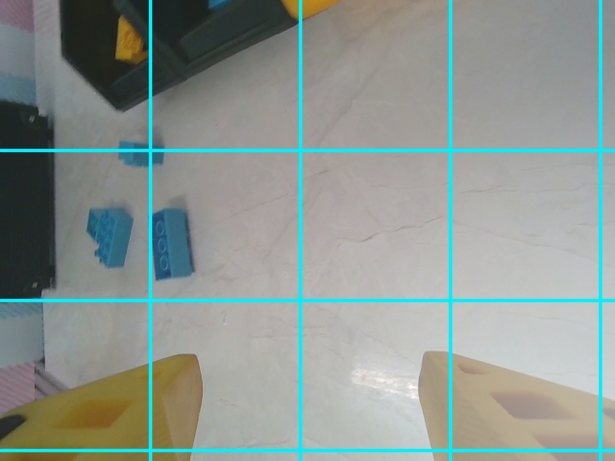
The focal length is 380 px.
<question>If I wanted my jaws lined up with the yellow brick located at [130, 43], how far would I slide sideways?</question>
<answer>left by 161 millimeters</answer>
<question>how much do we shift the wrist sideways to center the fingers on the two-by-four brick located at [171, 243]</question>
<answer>left by 120 millimeters</answer>
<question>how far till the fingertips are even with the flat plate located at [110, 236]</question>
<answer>roughly 306 millimeters</answer>
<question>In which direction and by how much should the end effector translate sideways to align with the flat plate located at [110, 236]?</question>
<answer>left by 218 millimeters</answer>
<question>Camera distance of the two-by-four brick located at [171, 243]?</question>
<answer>roughly 336 millimeters</answer>
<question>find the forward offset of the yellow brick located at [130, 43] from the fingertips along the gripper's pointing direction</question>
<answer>roughly 313 millimeters</answer>
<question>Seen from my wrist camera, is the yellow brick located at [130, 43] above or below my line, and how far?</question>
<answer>up by 76 millimeters</answer>
